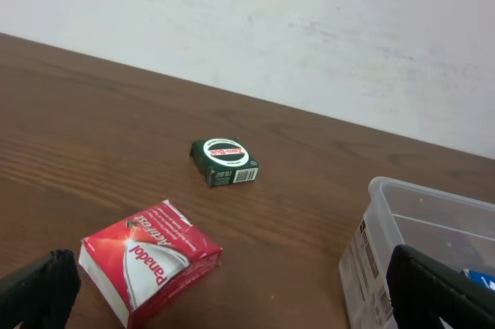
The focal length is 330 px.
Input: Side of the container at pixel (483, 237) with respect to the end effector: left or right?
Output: right
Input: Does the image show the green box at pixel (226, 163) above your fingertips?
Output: yes
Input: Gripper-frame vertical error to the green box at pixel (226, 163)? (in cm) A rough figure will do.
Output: down by 11 centimeters
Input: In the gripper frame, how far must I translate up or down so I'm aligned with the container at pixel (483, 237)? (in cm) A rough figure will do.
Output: down by 13 centimeters
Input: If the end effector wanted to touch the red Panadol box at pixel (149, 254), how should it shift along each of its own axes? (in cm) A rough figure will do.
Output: left by 5 centimeters, down by 10 centimeters, forward by 11 centimeters
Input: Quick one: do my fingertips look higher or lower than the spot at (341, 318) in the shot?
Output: higher
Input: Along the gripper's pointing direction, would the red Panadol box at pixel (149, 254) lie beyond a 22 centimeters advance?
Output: no
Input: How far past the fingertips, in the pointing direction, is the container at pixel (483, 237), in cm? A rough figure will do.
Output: 16 centimeters
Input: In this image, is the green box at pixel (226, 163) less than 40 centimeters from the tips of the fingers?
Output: yes
